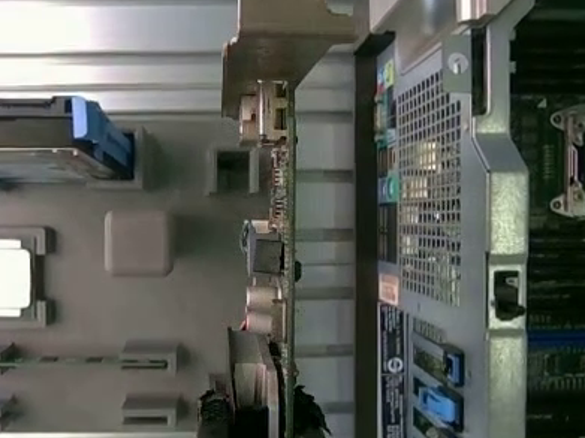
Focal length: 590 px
Please report the distance between the lens and the point at (537,69). Use a full sentence.
Relative to the camera, the point at (537,69) sits at a depth of 0.403m.
Find the distance between the point at (72,81) and the camera. Use a full sentence.
Relative to the camera, the point at (72,81) sits at a depth of 0.384m.
Which of the point at (361,145) or the point at (412,181) is the shorter distance from the camera? Use a full sentence.
The nearer to the camera, of the point at (361,145) and the point at (412,181), is the point at (412,181).
Depth to the point at (320,147), please. Use a full sentence.
In this image, the depth of the point at (320,147) is roughly 0.405m.
For this image, determine the depth of the point at (160,387). Use a full sentence.
The point at (160,387) sits 0.381m from the camera.
Give an estimate of the distance between the point at (361,145) and the point at (412,181). Use a full sentence.
distance from the point at (361,145) to the point at (412,181) is roughly 0.066m
how far is it the point at (320,147) to the point at (160,387)
Use a full sentence.
Taking depth into account, the point at (320,147) and the point at (160,387) are 0.194m apart.
